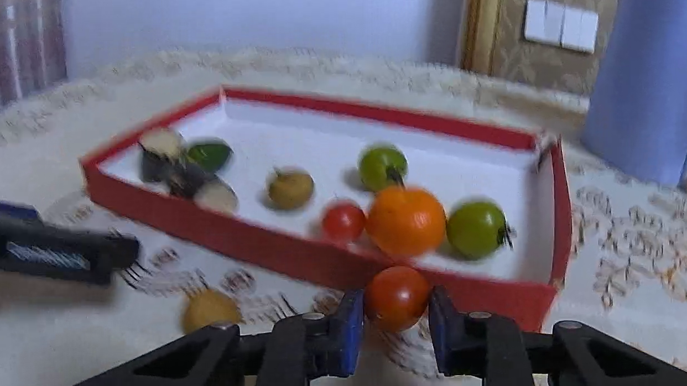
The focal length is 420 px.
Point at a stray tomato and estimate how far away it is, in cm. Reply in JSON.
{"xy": [395, 299], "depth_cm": 13.0}
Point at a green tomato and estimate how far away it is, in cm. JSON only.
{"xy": [383, 165], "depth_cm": 27.6}
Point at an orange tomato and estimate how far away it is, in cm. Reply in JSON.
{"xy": [404, 222], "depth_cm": 21.8}
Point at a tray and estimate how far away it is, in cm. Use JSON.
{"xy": [459, 160], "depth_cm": 34.2}
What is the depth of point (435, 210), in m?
0.22
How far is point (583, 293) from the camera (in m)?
0.22
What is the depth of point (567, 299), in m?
0.21
